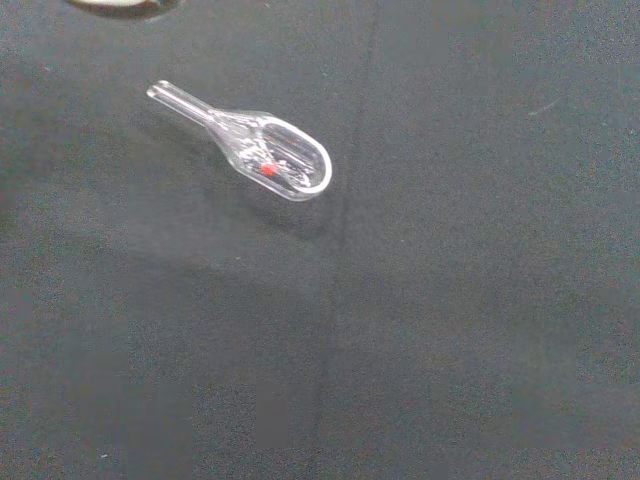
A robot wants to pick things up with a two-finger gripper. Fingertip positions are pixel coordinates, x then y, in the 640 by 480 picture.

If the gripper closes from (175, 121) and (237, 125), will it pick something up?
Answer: No

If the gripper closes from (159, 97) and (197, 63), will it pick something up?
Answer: No

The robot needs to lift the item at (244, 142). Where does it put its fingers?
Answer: [[222, 178], [253, 105]]

